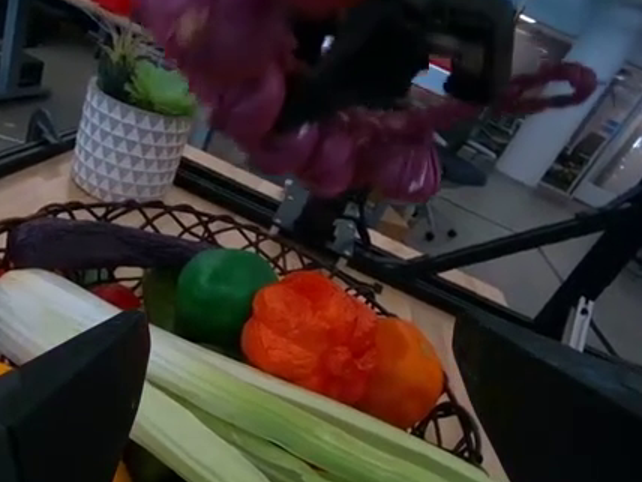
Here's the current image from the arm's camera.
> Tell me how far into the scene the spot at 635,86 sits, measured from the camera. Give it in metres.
About 5.326 metres.
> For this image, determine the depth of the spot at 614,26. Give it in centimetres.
That's 516.8 centimetres.
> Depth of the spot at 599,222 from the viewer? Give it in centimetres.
Roughly 66.5 centimetres.
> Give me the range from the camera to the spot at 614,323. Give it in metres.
Maybe 3.830 metres.
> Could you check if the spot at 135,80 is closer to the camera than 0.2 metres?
No
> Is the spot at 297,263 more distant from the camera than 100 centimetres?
No
